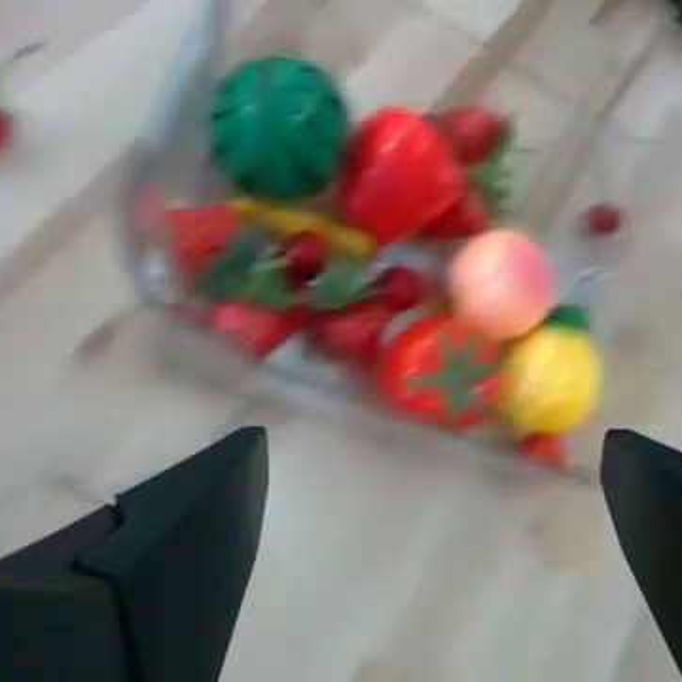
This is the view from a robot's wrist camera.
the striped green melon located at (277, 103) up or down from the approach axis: Up.
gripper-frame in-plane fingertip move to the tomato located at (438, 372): Right by 1 centimeter, down by 4 centimeters.
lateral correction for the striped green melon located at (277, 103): Left.
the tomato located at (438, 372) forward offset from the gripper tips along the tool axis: 14 centimeters.
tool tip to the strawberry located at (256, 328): 15 centimeters.
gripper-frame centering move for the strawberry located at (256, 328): Left by 6 centimeters, down by 2 centimeters.
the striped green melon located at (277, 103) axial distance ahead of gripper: 16 centimeters.
